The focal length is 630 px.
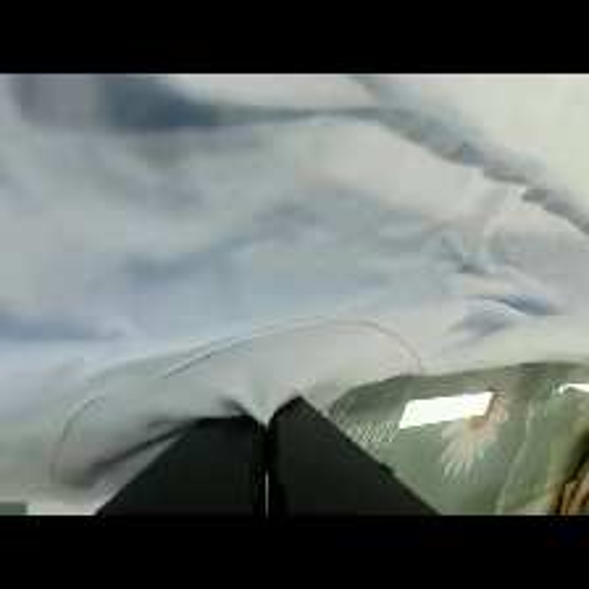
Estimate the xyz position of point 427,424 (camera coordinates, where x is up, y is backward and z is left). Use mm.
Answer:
(-88, -460, -111)

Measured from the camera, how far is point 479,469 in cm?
54.8

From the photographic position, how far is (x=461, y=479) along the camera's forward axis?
1.738ft

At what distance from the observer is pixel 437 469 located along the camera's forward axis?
1.622 ft

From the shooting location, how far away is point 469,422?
50.6 centimetres

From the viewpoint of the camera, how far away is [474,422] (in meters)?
0.51

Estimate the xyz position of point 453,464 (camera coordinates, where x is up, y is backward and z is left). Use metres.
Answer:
(-0.129, -0.512, -0.145)

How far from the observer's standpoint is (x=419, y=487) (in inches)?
19.09

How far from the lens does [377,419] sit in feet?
1.36

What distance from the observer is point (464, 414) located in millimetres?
494

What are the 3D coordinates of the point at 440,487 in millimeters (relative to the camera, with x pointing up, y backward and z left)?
(-148, -509, -134)

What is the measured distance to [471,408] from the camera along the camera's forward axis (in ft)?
1.64
